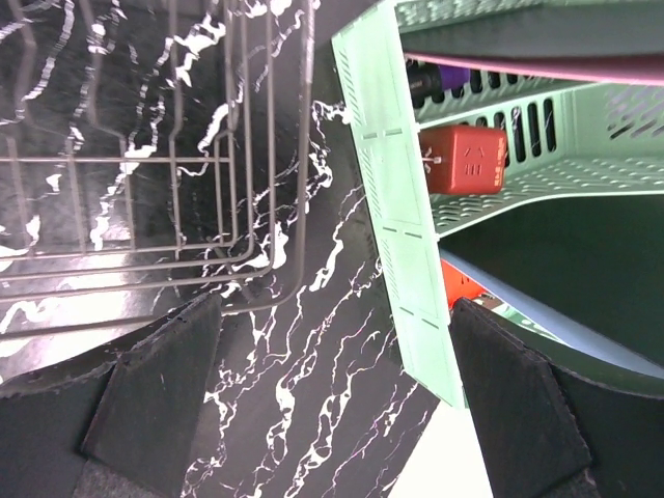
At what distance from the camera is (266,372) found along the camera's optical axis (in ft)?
1.192

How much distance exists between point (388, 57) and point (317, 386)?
11.35 inches

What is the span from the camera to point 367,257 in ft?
1.260

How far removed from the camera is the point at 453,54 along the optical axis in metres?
0.250

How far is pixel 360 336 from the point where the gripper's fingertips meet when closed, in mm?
257

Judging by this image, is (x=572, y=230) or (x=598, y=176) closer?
(x=572, y=230)

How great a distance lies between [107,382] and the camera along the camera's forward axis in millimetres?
78

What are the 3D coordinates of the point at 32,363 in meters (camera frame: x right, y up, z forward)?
(-0.217, -0.079, 0.288)

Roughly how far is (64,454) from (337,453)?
38.9 cm

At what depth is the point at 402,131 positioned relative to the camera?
0.942ft

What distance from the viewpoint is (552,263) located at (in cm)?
29.3

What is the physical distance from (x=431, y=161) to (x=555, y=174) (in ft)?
0.444

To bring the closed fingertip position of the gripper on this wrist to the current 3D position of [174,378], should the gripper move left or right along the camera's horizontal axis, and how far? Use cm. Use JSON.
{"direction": "left", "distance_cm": 4.2}

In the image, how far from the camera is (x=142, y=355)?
9.2 centimetres

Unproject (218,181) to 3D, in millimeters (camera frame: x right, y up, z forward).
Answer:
(-92, 56, 316)

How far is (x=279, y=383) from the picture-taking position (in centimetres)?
37.1

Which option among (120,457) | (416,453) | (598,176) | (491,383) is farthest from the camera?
(416,453)

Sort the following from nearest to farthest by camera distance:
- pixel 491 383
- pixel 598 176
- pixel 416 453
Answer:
1. pixel 491 383
2. pixel 598 176
3. pixel 416 453

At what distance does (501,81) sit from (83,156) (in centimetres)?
37.8

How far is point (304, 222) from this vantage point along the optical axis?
0.352 metres

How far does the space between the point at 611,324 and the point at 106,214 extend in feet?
1.094

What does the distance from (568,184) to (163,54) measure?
339 millimetres

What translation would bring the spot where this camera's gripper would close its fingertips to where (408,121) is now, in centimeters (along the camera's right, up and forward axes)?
(5.1, 10.9, 12.8)

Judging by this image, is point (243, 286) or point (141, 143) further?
point (243, 286)

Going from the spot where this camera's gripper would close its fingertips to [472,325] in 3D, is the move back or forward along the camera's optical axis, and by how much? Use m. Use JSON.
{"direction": "back", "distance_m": 0.024}

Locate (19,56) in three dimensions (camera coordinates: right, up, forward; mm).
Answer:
(-200, 124, 254)

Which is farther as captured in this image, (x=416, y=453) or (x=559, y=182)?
(x=416, y=453)
